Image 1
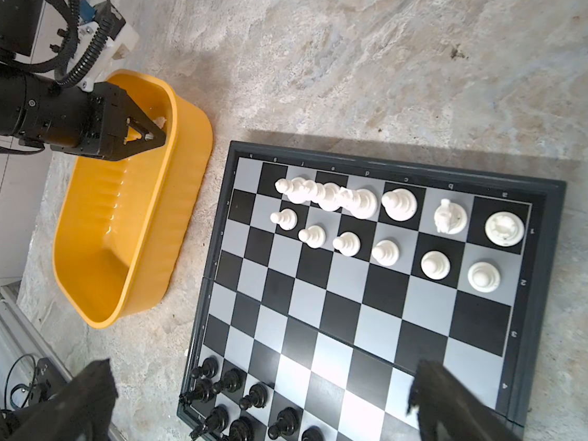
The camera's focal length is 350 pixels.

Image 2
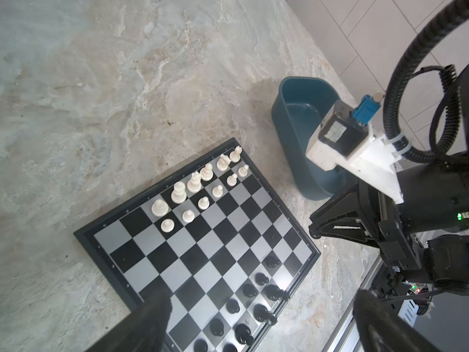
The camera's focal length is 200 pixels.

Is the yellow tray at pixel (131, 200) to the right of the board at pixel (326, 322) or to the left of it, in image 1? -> Left.
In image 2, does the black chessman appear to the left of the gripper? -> Yes.
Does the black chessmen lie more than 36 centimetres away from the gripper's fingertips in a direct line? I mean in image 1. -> No.
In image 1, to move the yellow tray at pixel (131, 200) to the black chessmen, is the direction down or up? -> Down.
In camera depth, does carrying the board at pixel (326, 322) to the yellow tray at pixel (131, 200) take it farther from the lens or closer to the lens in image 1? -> Farther.
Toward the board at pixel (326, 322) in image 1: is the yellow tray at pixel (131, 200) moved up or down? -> Down.
